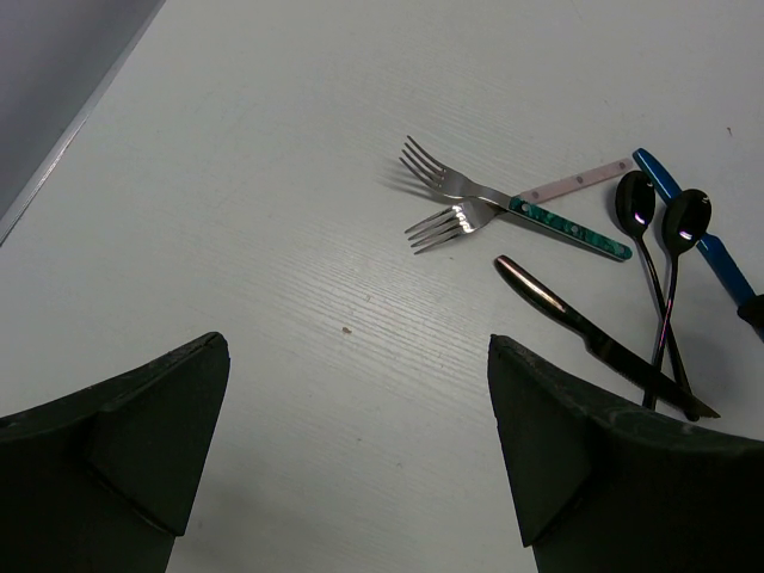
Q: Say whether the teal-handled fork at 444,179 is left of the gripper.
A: no
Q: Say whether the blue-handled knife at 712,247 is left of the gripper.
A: no
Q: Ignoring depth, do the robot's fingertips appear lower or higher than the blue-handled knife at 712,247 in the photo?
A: The robot's fingertips are lower in the photo.
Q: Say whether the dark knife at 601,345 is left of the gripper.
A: no
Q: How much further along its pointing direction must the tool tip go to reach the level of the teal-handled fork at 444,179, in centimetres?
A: I'd say 22.9 cm.
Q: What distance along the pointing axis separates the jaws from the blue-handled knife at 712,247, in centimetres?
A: 20.4 cm forward.
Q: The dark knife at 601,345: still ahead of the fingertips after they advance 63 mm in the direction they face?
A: yes
